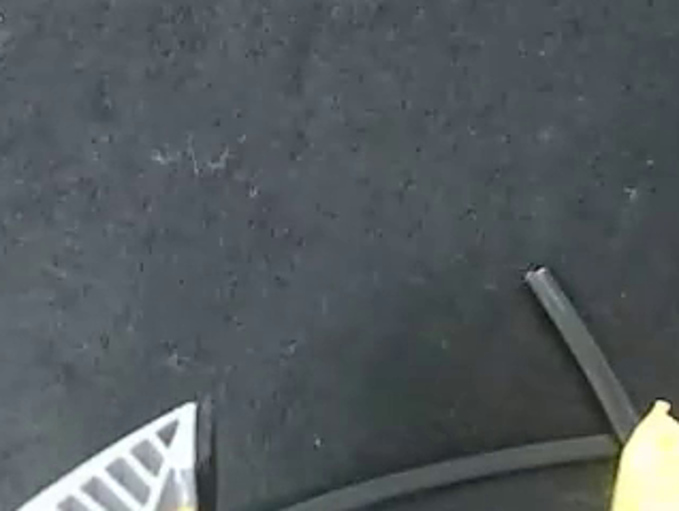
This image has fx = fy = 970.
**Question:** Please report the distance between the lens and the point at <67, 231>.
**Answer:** approximately 0.174 meters

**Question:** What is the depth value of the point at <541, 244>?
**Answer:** approximately 0.186 meters

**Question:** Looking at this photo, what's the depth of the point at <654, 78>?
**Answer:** approximately 0.189 meters

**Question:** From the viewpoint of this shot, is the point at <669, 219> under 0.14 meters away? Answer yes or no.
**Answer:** no

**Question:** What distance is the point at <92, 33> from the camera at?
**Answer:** approximately 0.176 meters

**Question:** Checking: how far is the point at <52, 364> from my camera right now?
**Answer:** approximately 0.173 meters

